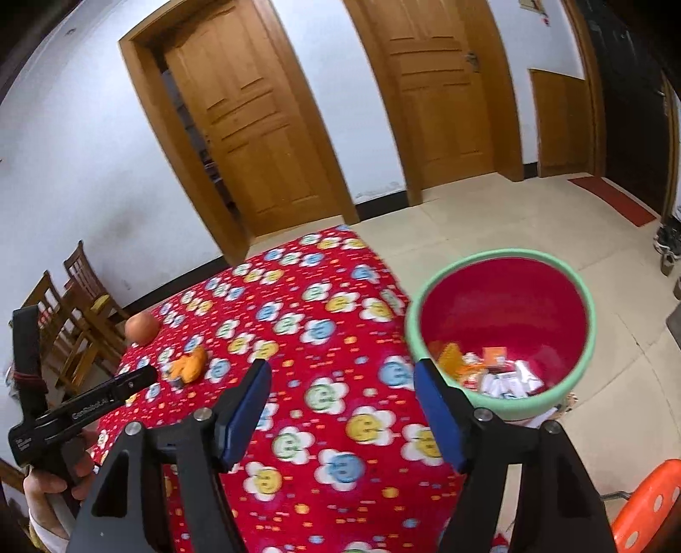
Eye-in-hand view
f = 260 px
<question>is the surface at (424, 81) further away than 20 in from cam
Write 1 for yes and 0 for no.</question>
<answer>1</answer>
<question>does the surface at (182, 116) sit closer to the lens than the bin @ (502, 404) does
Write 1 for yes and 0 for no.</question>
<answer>0</answer>
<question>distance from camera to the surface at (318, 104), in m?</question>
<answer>1.154 m</answer>
